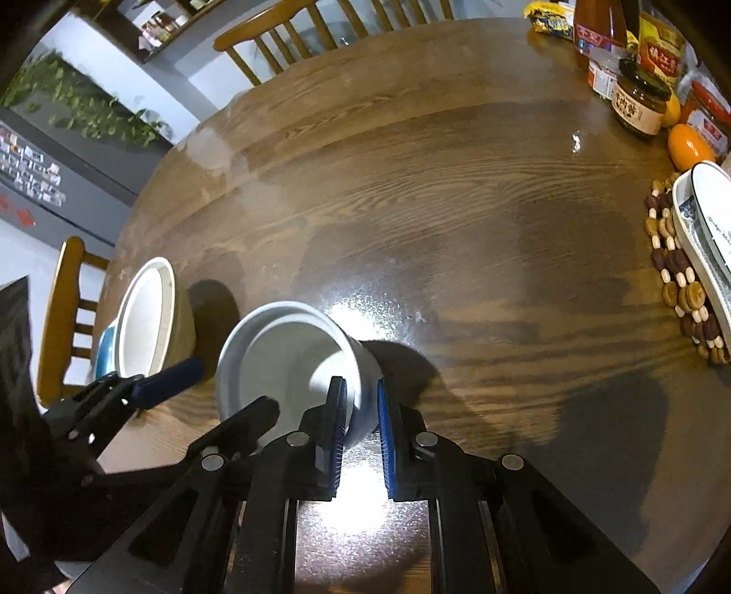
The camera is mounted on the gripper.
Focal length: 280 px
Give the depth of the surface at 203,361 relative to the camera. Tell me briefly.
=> Its depth is about 21.9 cm.
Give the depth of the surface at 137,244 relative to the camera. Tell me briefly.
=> Its depth is about 37.1 cm.
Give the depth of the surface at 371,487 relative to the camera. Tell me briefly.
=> Its depth is about 14.1 cm.
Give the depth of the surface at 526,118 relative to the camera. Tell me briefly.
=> Its depth is about 16.9 cm.
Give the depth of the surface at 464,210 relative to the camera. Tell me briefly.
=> Its depth is about 16.9 cm.
